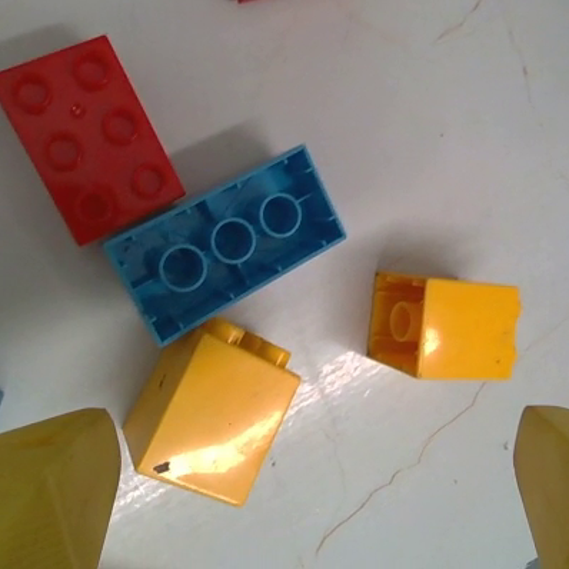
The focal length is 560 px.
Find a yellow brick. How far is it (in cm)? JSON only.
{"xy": [209, 413], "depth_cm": 14.7}
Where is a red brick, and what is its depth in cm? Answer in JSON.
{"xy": [85, 139], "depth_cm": 14.5}
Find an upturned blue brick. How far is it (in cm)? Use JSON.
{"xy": [223, 242], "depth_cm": 16.1}
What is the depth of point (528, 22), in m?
0.23
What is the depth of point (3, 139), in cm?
15.5
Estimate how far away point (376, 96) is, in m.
0.20
